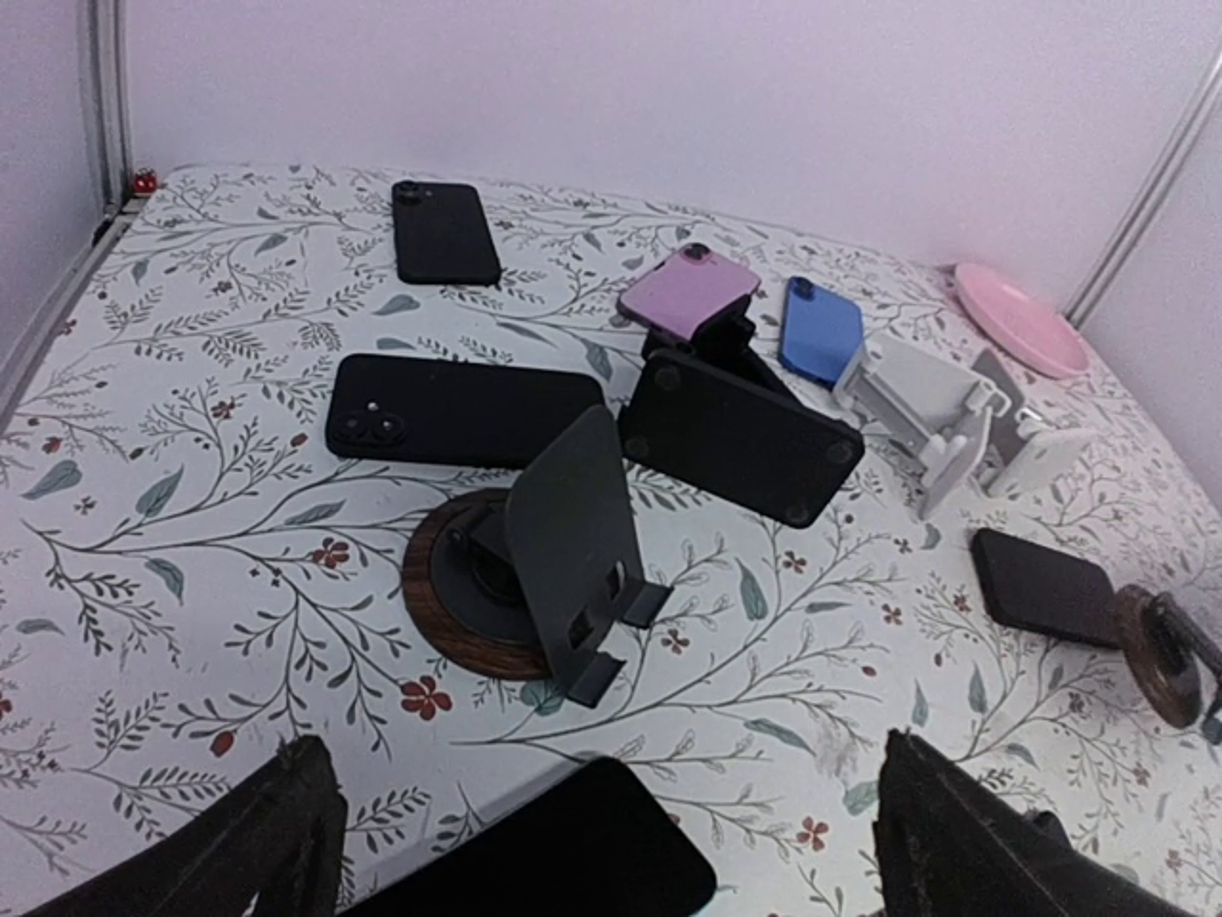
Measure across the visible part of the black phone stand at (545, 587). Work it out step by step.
True span: about 9.2 cm
Endpoints: (443, 654), (635, 529)
Span in pixels = sqrt((635 - 443)^2 + (654 - 529)^2) = 229 px
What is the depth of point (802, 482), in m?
0.321
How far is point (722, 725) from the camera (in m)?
0.252
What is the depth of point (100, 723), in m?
0.177
